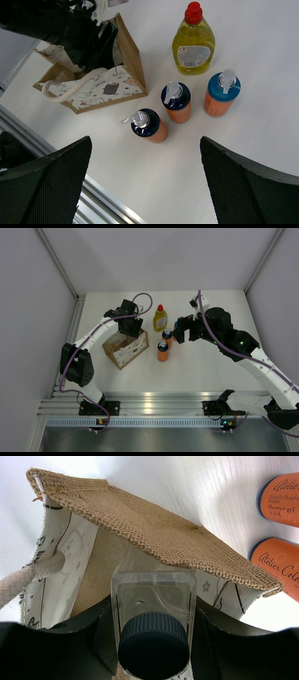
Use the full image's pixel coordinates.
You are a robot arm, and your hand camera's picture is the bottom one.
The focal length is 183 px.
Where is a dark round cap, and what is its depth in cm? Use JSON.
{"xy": [153, 647], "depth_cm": 8.3}
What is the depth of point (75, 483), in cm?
9.8
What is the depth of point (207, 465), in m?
0.214
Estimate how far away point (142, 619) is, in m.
0.089
